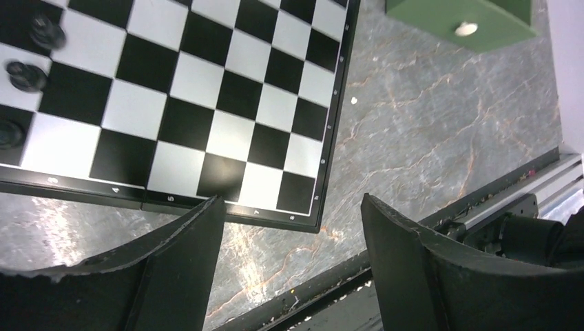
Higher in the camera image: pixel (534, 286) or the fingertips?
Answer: The fingertips are higher in the camera image.
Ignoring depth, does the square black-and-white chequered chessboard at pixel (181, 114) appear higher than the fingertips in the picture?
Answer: Yes.
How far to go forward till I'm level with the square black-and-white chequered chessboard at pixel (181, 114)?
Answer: Roughly 0.076 metres.
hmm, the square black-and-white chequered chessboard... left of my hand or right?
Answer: Left for the square black-and-white chequered chessboard.
